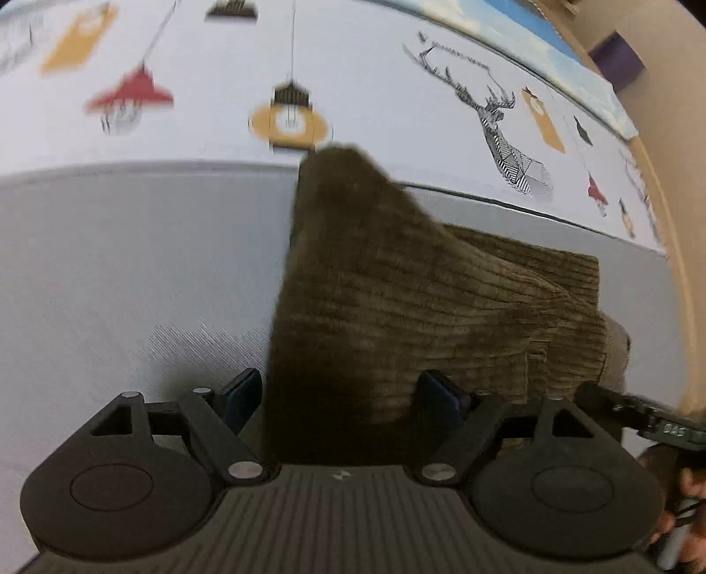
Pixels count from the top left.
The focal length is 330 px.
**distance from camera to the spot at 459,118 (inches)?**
11.6 in.

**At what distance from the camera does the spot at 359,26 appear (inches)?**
11.2 in.

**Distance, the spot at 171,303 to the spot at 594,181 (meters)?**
0.591 m.

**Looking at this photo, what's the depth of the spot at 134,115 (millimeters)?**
179 mm.

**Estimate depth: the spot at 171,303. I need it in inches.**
6.6 in.

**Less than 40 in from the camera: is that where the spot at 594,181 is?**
Yes.

